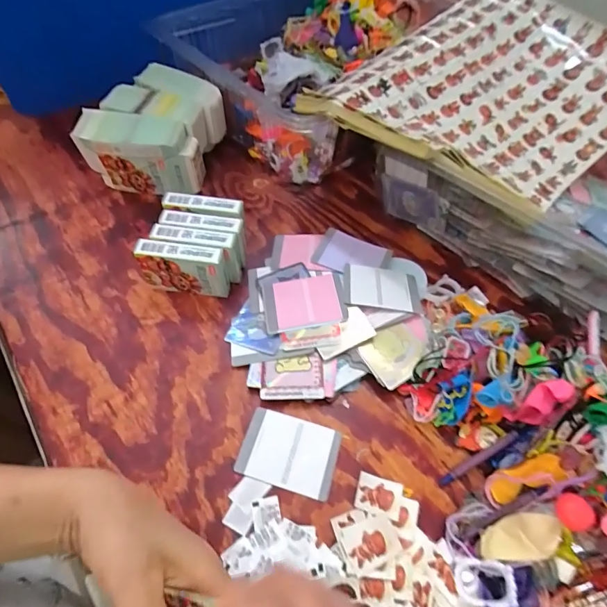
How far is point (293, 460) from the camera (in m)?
0.369
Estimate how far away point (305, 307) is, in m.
0.438
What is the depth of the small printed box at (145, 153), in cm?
53.7
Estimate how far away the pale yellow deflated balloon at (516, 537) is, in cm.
31.4
